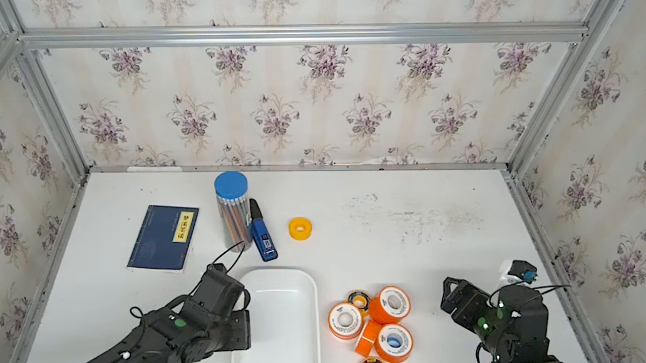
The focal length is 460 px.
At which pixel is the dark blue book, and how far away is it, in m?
(166, 232), 1.087 m
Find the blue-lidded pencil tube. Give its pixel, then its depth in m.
(232, 187), 0.936 m
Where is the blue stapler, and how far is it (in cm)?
(265, 244), 103.0 cm
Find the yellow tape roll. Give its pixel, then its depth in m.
(300, 229), 1.100 m
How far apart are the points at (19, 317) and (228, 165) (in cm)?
61.4
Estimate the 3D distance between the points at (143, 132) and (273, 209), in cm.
39.7
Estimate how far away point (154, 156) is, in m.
1.244
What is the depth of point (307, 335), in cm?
93.1
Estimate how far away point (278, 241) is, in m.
1.085
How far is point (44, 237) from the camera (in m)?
1.098
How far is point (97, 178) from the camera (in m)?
1.248
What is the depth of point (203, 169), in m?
1.259
